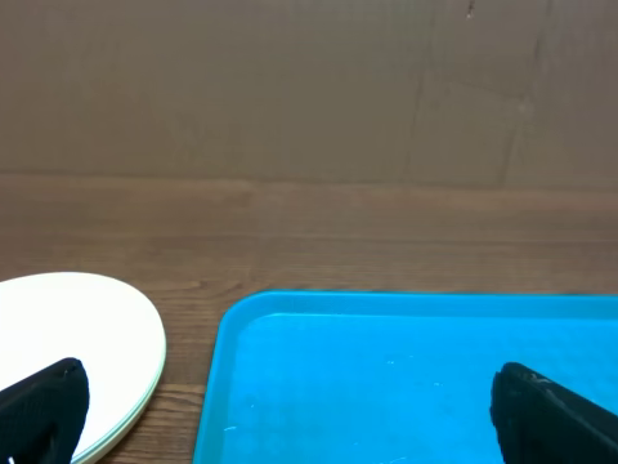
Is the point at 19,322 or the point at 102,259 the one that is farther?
the point at 102,259

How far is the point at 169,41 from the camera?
52.8cm

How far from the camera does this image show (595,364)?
0.33m

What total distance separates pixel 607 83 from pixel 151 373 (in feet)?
2.17

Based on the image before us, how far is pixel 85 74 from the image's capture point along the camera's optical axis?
1.779 feet

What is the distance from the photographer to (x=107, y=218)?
1.611 ft

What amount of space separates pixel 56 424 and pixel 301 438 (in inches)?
8.15

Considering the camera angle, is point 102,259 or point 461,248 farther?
point 461,248

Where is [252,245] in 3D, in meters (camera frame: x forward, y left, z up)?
(0.457, 0.062, -0.015)

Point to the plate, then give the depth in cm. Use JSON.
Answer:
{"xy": [19, 335], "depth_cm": 31.3}

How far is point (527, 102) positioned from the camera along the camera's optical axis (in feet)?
1.91

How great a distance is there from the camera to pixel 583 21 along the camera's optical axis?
53.9 cm

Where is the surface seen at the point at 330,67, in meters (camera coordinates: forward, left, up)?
(0.551, -0.027, 0.216)

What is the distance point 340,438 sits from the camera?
26.3 centimetres

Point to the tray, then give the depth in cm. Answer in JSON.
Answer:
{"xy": [223, 387], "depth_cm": 27.9}

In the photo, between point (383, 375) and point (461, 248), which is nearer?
point (383, 375)

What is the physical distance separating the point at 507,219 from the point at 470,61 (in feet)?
0.70

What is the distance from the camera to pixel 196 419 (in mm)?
269

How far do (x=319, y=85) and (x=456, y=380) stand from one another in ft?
1.33
